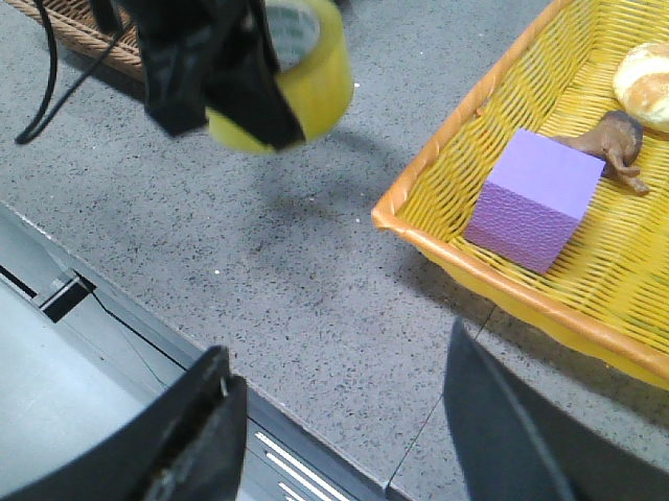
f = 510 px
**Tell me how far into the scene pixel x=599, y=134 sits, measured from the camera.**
39.9 centimeters.

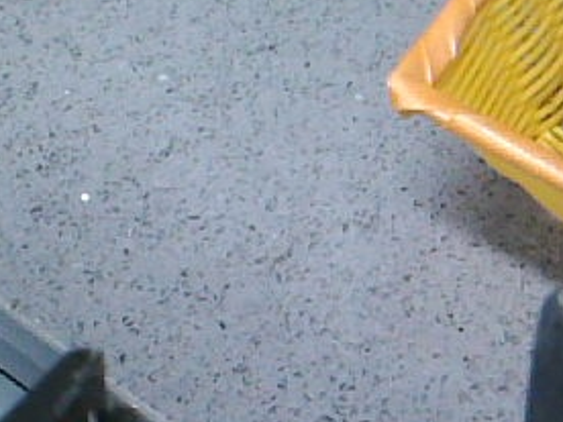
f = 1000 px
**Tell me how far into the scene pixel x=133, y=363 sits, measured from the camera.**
34.0 centimeters.

